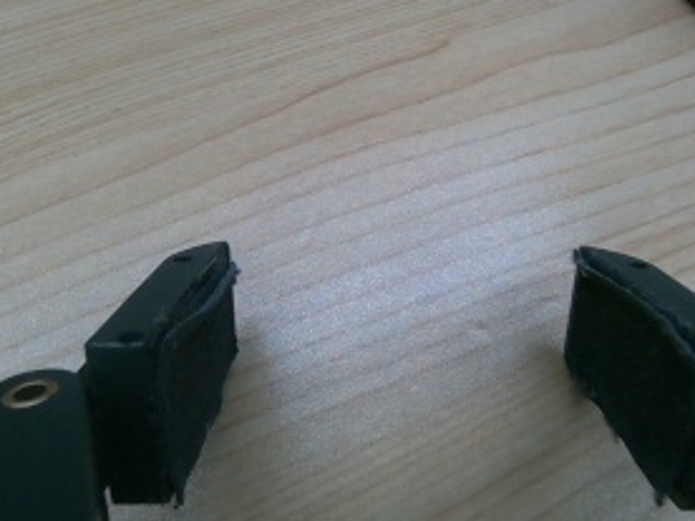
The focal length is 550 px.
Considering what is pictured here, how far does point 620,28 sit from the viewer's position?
0.158 metres

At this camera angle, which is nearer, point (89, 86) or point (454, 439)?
point (454, 439)

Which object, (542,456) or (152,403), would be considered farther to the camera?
(542,456)

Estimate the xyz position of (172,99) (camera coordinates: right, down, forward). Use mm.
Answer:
(-45, -41, 140)

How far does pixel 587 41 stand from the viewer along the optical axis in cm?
15.5

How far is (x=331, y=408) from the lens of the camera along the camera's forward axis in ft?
0.344

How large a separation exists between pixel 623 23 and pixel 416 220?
0.313 feet

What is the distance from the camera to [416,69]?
147mm

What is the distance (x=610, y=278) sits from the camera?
8.3 cm

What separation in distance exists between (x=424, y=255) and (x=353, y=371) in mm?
31

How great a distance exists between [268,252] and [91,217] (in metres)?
0.041

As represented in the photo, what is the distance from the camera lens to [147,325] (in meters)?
0.066

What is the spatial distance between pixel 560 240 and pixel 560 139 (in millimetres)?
30

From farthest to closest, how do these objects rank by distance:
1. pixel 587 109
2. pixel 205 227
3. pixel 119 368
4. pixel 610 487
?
1. pixel 587 109
2. pixel 205 227
3. pixel 610 487
4. pixel 119 368

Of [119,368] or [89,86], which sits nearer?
[119,368]

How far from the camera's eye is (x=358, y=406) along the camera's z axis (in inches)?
4.16

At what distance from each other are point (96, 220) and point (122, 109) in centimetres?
3.3

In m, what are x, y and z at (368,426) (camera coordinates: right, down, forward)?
(0.004, 0.032, 0.104)

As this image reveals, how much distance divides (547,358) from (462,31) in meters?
0.096

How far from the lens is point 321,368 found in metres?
0.109

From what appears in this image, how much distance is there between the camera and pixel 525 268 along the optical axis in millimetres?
121

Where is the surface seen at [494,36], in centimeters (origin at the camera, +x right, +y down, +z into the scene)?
(4.2, -6.4, 15.4)

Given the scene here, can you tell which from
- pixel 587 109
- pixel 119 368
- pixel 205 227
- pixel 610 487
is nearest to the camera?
pixel 119 368
